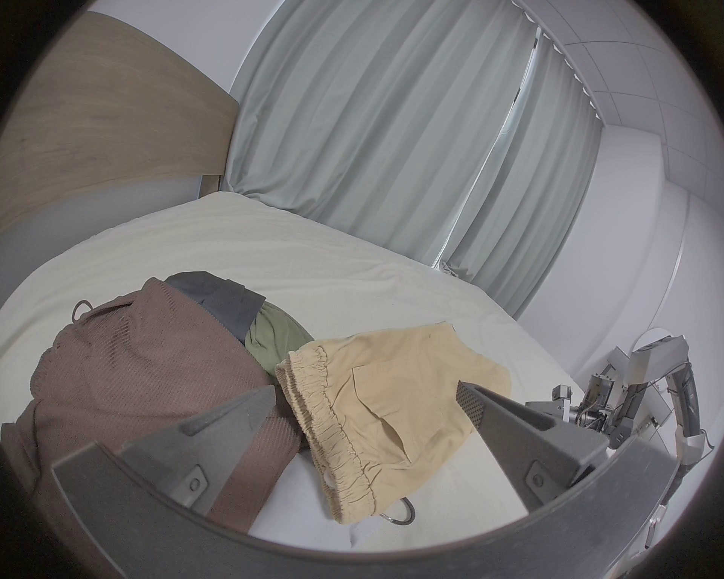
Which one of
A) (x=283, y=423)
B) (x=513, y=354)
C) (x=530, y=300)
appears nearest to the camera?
(x=283, y=423)

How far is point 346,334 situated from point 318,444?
224mm

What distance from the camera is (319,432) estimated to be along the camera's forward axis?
0.129m

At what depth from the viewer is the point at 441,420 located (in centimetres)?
23.4

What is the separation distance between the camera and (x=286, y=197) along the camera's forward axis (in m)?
0.965

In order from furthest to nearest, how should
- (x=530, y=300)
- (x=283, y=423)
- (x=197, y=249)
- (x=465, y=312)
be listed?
(x=530, y=300) → (x=465, y=312) → (x=197, y=249) → (x=283, y=423)

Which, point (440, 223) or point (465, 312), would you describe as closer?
point (465, 312)

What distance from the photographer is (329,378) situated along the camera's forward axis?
16.4 cm

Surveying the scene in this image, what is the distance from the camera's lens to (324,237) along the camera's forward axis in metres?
0.837

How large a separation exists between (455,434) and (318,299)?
0.332m

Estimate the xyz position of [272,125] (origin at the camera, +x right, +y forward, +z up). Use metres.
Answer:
(-0.458, 0.754, 0.840)

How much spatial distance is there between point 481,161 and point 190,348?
1555 mm

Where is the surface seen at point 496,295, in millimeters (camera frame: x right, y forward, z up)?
(1264, 1617, -49)

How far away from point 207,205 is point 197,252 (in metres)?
0.415

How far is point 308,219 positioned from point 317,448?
41.39 inches

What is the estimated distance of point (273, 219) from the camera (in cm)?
74.7

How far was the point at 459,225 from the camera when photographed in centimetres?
122.9

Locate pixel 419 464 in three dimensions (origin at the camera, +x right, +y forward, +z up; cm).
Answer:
(5.8, 15.1, -17.4)

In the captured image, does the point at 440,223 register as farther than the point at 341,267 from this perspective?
Yes

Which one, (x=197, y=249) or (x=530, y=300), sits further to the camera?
(x=530, y=300)

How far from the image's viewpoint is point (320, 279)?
46.6cm

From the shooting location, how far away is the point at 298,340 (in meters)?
0.237

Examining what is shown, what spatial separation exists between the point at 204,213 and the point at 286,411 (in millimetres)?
662
